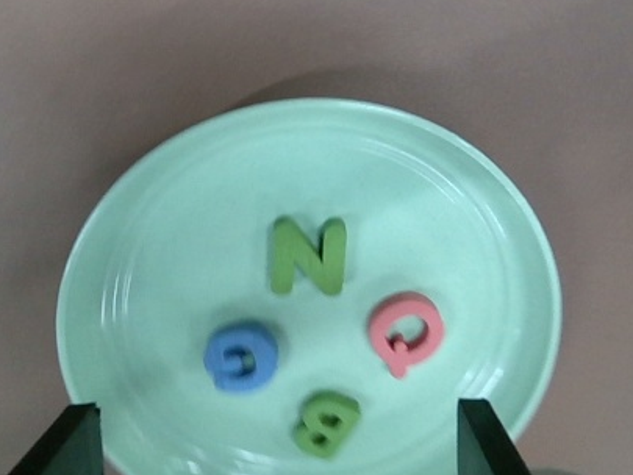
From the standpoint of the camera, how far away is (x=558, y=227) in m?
0.256

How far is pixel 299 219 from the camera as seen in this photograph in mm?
245

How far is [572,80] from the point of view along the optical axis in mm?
231

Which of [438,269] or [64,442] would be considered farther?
[438,269]

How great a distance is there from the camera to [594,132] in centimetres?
24.0

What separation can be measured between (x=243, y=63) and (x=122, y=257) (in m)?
0.090

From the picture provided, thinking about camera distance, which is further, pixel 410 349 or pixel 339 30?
pixel 410 349

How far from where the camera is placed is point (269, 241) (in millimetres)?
249

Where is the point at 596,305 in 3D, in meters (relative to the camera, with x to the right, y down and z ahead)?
(0.126, 0.030, 0.273)

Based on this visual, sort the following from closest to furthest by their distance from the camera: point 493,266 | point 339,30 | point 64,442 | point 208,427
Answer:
point 64,442
point 339,30
point 493,266
point 208,427

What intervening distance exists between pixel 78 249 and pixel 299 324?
0.316 feet

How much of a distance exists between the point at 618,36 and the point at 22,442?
1.021 ft

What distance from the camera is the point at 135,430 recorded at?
26.3cm

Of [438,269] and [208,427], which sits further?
[208,427]

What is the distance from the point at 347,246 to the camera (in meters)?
0.251

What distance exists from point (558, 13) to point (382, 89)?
7.2 centimetres

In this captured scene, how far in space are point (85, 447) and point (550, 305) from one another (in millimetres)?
177

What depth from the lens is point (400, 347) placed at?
26.5 centimetres

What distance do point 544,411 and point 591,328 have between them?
0.157ft

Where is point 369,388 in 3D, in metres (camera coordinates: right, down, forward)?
(0.024, 0.068, 0.279)

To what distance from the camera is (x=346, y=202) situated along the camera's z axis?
0.798ft

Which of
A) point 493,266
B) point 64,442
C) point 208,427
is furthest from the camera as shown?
point 208,427

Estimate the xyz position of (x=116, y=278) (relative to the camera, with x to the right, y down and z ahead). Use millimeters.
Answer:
(-81, 16, 246)
